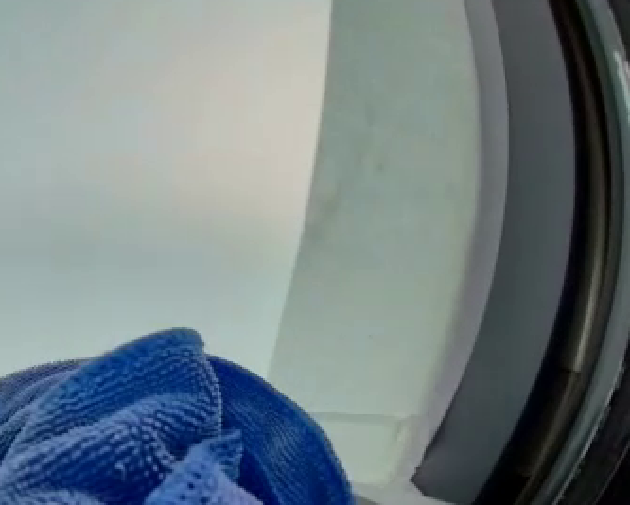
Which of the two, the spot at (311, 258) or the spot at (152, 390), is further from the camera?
The spot at (311, 258).
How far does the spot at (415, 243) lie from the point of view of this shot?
Approximately 141 mm.
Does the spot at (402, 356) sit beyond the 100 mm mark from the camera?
Yes.
